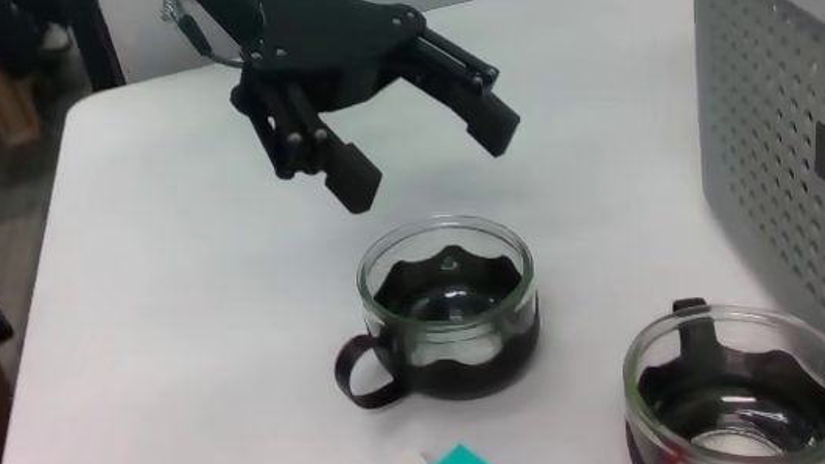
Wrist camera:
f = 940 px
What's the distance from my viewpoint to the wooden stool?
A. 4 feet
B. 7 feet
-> B
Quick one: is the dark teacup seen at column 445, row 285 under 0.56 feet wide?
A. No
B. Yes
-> B
